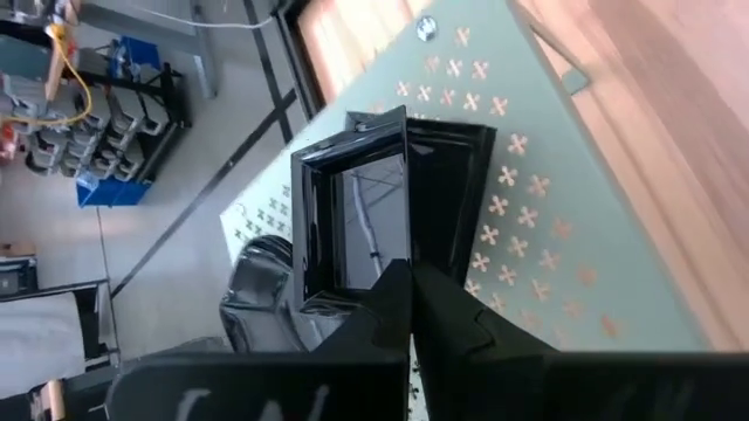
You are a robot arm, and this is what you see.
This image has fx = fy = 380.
[request] Required end-effector translation to the square plate at (351, 211)?
[reply] left: 2 cm, up: 1 cm, forward: 4 cm
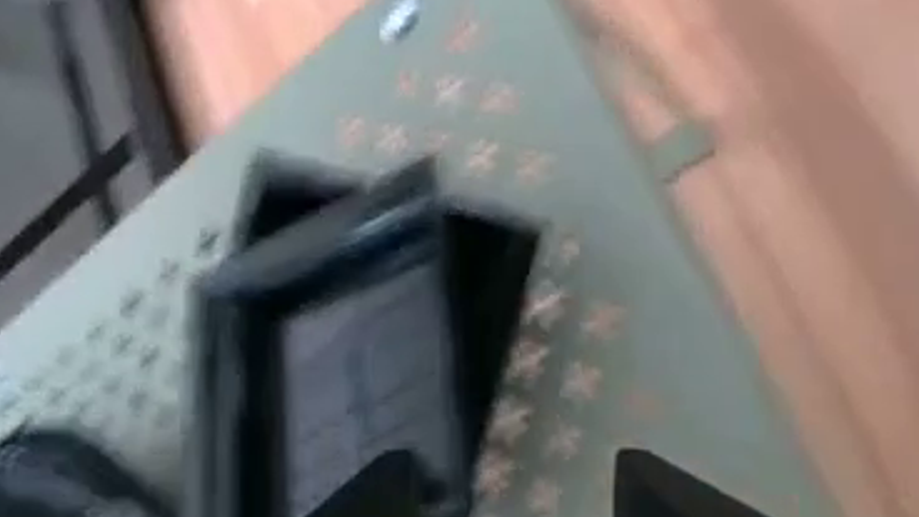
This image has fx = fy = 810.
[request] Required end-effector translation to the pale green perforated stand at (643, 323)?
[reply] right: 2 cm, up: 1 cm, forward: 3 cm
